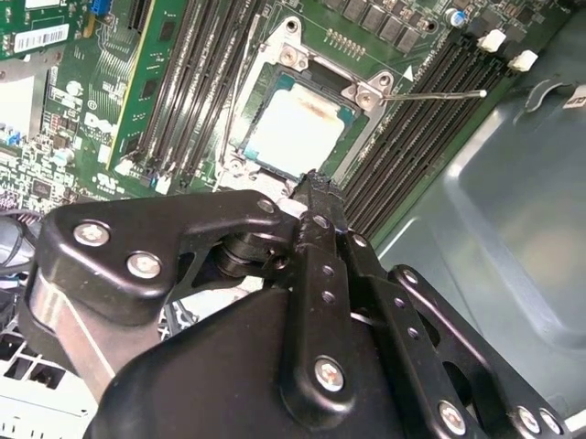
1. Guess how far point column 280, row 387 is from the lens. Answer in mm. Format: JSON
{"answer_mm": 62}
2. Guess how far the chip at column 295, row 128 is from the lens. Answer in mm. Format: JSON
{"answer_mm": 202}
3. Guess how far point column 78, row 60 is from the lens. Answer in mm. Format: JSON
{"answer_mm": 191}
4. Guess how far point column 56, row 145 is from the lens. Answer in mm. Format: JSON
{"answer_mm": 217}
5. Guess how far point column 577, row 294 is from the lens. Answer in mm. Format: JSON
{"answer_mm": 126}
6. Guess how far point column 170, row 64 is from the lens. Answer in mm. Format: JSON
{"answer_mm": 187}
